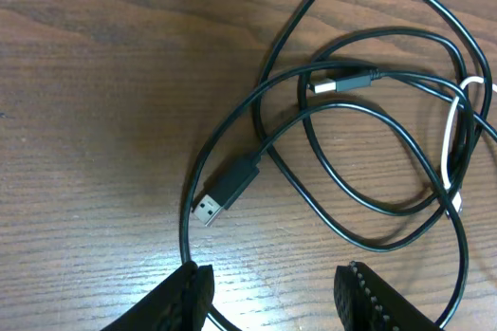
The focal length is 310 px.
Query: how far left-right is the USB plug near (238, 175) relative to the hand
Result: Something like 1.9 centimetres left.
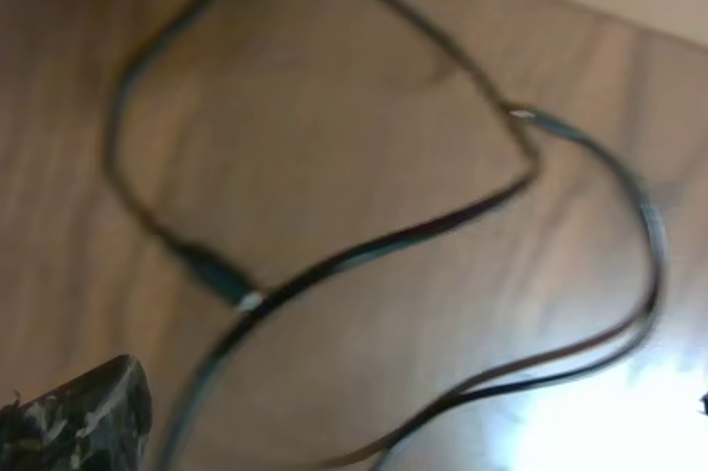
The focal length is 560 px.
Query: how far left-right is the wooden side board near (30, 288) relative to the hand
Result: Something like 18.1 centimetres left.
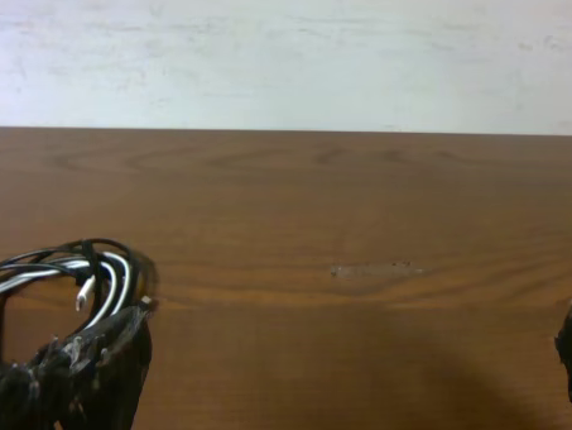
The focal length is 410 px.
Query: how far left-right is the wooden side board near (316, 337) relative to the hand
Result: Something like 2.3 centimetres left.
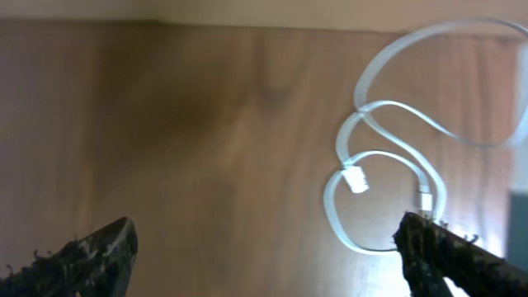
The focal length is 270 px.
Query: how far left-right is the wooden side board near (171, 122) relative to the hand
Result: Something like 10.7 centimetres left.
